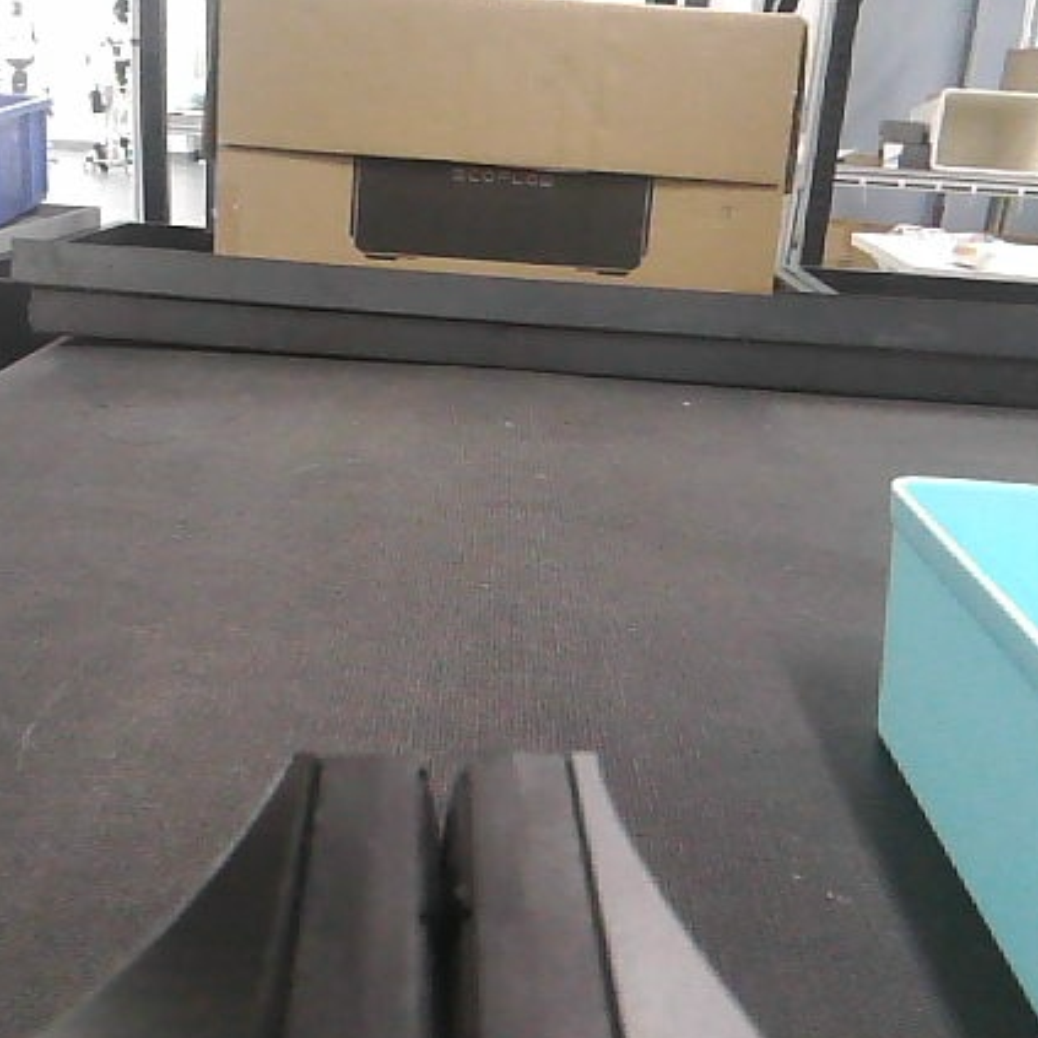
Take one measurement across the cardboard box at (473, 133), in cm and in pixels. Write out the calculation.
Real span ~ 47.3 cm
Edges: (214, 114), (792, 157)
Span in pixels = sqrt((792 - 214)**2 + (157 - 114)**2) = 580 px
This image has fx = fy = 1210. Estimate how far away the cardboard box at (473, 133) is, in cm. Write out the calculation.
Depth = focal length * real span / span in pixels = 1210 * 47.3 / 580 = 98.7 cm
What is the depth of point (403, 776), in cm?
10.0
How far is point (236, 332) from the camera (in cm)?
100.7
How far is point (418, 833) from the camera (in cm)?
9.3
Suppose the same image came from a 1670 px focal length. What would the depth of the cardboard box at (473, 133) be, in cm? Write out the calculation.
Depth = focal length * real span / span in pixels = 1670 * 47.3 / 580 = 136.2 cm
